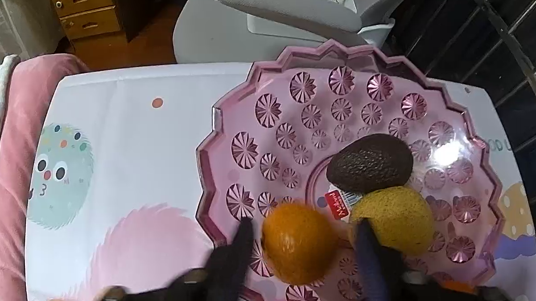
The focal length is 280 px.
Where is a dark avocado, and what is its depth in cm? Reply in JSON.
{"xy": [378, 160], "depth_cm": 22.5}
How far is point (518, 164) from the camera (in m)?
0.460
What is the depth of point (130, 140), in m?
0.237
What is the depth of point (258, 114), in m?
0.225
